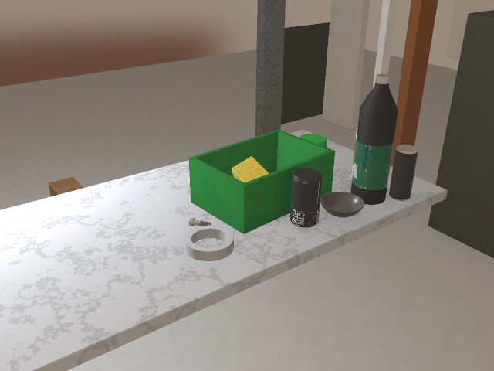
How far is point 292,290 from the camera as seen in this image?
2153mm

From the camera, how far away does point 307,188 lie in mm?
1116

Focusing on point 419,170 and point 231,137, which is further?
point 231,137

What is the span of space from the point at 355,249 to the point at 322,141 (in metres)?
1.184

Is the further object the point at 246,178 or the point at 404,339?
the point at 404,339

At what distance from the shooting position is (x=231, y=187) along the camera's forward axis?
111.9 centimetres

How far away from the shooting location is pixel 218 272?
3.308ft

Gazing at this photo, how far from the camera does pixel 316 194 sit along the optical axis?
3.707 ft

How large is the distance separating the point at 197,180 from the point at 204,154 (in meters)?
0.069

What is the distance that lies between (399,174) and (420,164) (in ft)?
7.307

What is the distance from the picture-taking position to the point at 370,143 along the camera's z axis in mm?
1199

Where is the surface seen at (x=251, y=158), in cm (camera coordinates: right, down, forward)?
(1.0, -6.4, 122.5)

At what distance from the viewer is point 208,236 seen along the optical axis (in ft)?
3.674

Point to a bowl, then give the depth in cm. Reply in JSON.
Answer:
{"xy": [342, 203], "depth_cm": 125.5}

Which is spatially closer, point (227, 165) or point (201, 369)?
point (227, 165)

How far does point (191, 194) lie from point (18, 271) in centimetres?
42.9

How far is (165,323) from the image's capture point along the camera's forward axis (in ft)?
2.980

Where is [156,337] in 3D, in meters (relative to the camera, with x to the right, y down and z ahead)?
(-0.337, 0.563, 1.896)
